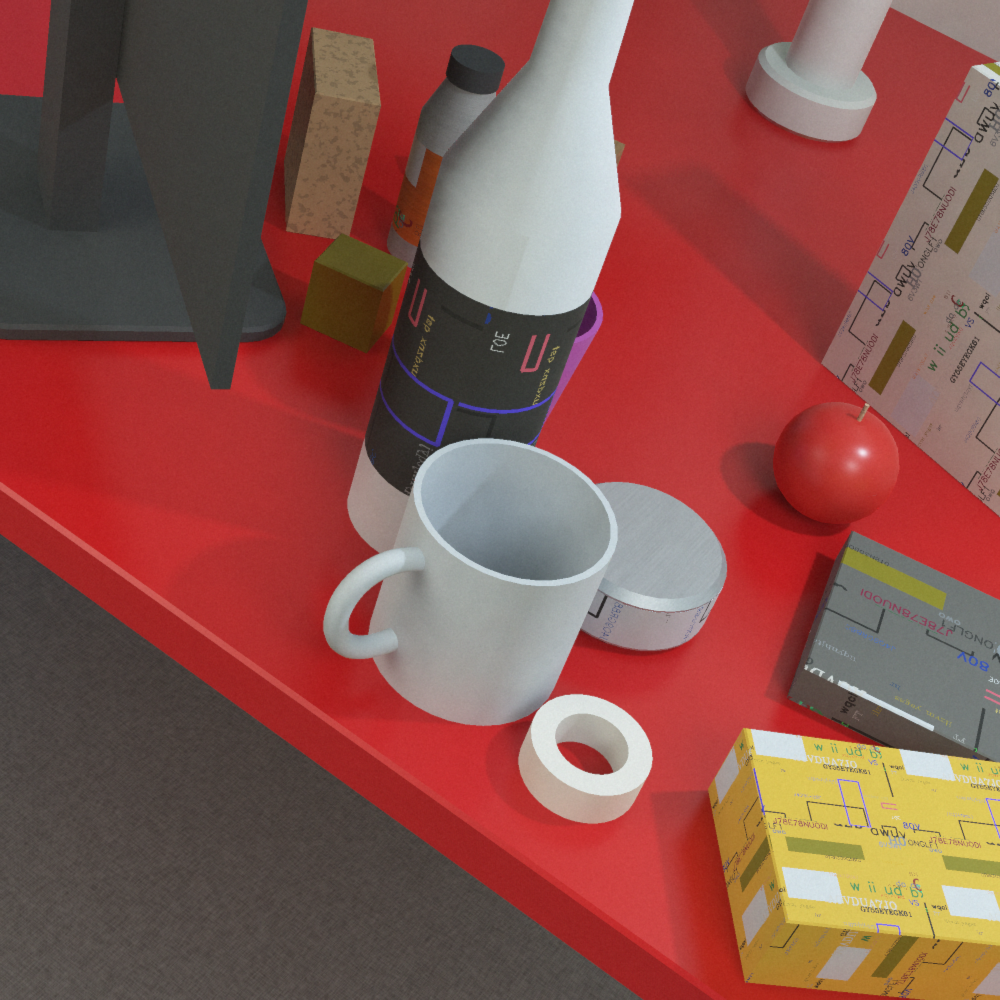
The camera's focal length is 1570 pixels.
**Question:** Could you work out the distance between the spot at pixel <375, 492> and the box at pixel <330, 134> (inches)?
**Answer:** About 9.8 inches.

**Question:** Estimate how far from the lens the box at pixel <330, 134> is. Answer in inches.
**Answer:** About 33.9 inches.

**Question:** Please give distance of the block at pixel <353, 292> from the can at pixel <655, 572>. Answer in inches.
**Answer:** About 9.0 inches.

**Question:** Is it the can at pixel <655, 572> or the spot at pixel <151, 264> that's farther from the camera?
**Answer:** The spot at pixel <151, 264>.

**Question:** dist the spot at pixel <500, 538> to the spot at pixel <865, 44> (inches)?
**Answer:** About 24.8 inches.

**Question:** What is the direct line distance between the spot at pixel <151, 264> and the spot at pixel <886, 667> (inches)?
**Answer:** About 16.8 inches.

